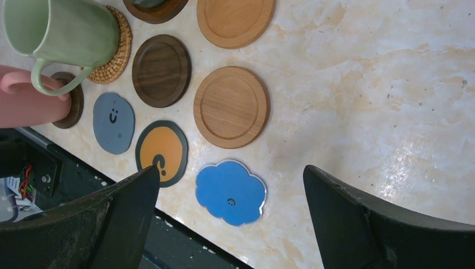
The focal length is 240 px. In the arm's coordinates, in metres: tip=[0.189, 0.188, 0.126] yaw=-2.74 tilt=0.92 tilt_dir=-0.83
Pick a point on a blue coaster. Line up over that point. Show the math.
Blue coaster: pixel (231, 191)
Going straight down, the gripper lands at: (276, 154)
Error right in the picture ≈ -0.052 m
Error up in the picture ≈ -0.045 m
Picture right, in the arm's axes = (cos(yaw), sin(yaw)) = (cos(-2.74), sin(-2.74)) = (-0.920, -0.391)
Picture up, in the arm's axes = (-sin(yaw), cos(yaw)) = (0.391, -0.920)
Move = error right × picture right + error up × picture up = -0.052 × (-0.920, -0.391) + (-0.045) × (0.391, -0.920) = (0.030, 0.062) m
New position = tip + move = (0.189, 0.188) + (0.030, 0.062) = (0.219, 0.250) m
Length of the move = √(0.030² + 0.062²) = 0.069 m
Lined up to begin with (within 0.02 m)? 0.069 ≥ 0.02, so no
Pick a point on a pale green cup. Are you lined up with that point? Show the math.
Pale green cup: pixel (60, 31)
Going straight down, the gripper lands at: (276, 154)
Error right in the picture ≈ -0.209 m
Error up in the picture ≈ 0.127 m
Picture right, in the arm's axes = (cos(yaw), sin(yaw)) = (cos(-2.74), sin(-2.74)) = (-0.920, -0.391)
Picture up, in the arm's axes = (-sin(yaw), cos(yaw)) = (0.391, -0.920)
Move = error right × picture right + error up × picture up = -0.209 × (-0.920, -0.391) + 0.127 × (0.391, -0.920) = (0.242, -0.035) m
New position = tip + move = (0.189, 0.188) + (0.242, -0.035) = (0.431, 0.153) m
Length of the move = √(0.242² + (-0.035)²) = 0.245 m
Lined up (within 0.02 m)? 0.245 ≥ 0.02, so no
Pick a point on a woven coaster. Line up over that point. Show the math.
Woven coaster: pixel (107, 72)
Going straight down, the gripper lands at: (276, 154)
Error right in the picture ≈ -0.237 m
Error up in the picture ≈ 0.104 m
Picture right, in the arm's axes = (cos(yaw), sin(yaw)) = (cos(-2.74), sin(-2.74)) = (-0.920, -0.391)
Picture up, in the arm's axes = (-sin(yaw), cos(yaw)) = (0.391, -0.920)
Move = error right × picture right + error up × picture up = -0.237 × (-0.920, -0.391) + 0.104 × (0.391, -0.920) = (0.259, -0.003) m
New position = tip + move = (0.189, 0.188) + (0.259, -0.003) = (0.448, 0.185) m
Length of the move = √(0.259² + (-0.003)²) = 0.259 m
Lined up to begin with (within 0.02 m)? 0.259 ≥ 0.02, so no
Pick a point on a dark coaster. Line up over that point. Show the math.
Dark coaster: pixel (162, 63)
Going straight down, the gripper lands at: (276, 154)
Error right in the picture ≈ -0.142 m
Error up in the picture ≈ 0.107 m
Picture right, in the arm's axes = (cos(yaw), sin(yaw)) = (cos(-2.74), sin(-2.74)) = (-0.920, -0.391)
Picture up, in the arm's axes = (-sin(yaw), cos(yaw)) = (0.391, -0.920)
Move = error right × picture right + error up × picture up = -0.142 × (-0.920, -0.391) + 0.107 × (0.391, -0.920) = (0.172, -0.043) m
New position = tip + move = (0.189, 0.188) + (0.172, -0.043) = (0.361, 0.145) m
Length of the move = √(0.172² + (-0.043)²) = 0.177 m
Lined up to begin with (within 0.02 m)? 0.177 ≥ 0.02, so no
